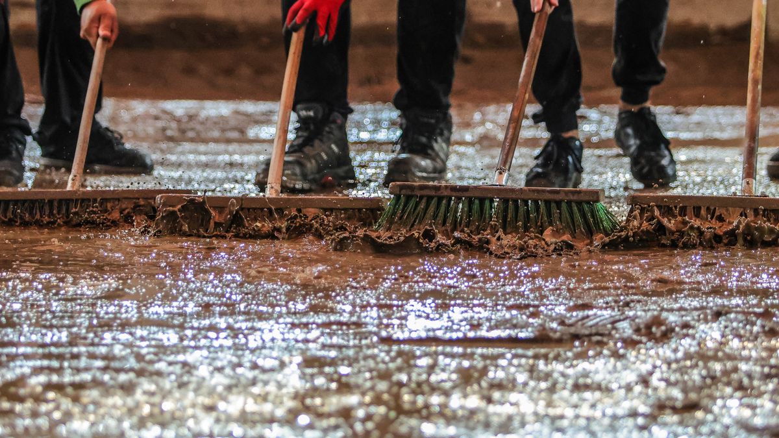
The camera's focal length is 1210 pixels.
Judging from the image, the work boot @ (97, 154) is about 1 ft long.
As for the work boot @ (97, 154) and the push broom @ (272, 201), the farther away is the work boot.
